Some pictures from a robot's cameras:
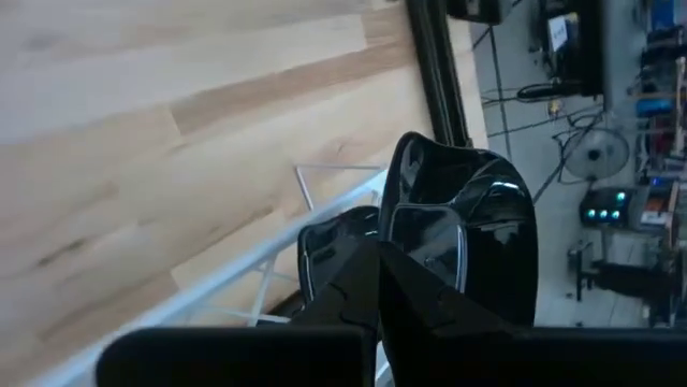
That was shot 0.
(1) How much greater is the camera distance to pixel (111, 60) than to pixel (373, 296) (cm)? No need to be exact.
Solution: The gap is 20 cm.
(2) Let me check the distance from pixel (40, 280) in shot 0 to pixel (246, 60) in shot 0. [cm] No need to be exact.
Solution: Estimated: 25 cm.
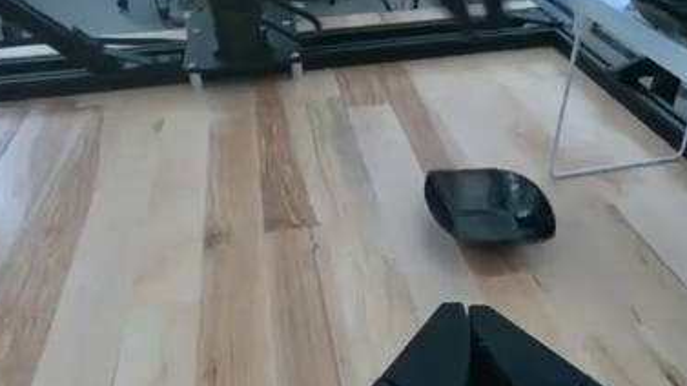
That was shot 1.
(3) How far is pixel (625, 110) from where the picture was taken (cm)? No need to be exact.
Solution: Close to 56 cm.
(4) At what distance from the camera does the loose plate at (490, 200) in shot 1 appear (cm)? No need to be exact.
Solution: I'd estimate 40 cm.
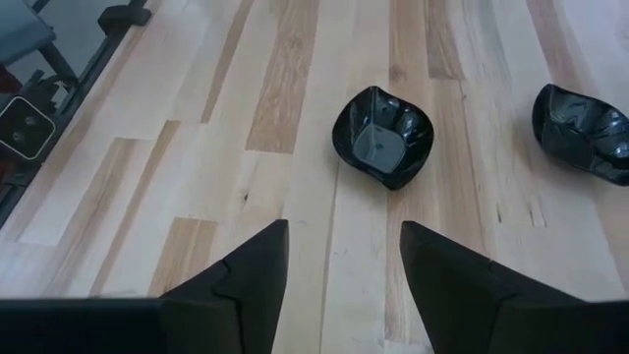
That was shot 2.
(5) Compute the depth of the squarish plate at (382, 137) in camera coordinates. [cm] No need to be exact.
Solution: The depth is 30 cm.
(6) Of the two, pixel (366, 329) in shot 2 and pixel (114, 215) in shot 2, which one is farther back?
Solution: Pixel (114, 215) in shot 2 is the more distant one.
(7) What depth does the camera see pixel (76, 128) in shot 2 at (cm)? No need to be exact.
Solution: Roughly 32 cm.
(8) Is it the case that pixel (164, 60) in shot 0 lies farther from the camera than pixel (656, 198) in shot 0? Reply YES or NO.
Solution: NO
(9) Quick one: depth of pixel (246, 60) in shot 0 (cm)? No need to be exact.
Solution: It's about 34 cm away.
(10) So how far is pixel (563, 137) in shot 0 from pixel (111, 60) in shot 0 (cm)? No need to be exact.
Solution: About 410 cm, straight-line.
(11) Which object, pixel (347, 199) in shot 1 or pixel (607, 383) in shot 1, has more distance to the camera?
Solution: Pixel (347, 199) in shot 1 is farther.
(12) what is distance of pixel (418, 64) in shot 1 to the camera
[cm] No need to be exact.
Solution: Around 68 cm.
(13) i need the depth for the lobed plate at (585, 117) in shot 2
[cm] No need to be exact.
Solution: 29 cm, roughly.
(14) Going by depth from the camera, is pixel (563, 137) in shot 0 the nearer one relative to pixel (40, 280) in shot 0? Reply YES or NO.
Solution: NO
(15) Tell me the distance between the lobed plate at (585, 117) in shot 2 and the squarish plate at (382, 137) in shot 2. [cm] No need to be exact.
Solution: The distance is about 18 cm.
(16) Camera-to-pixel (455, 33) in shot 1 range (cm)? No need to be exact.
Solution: Around 71 cm.
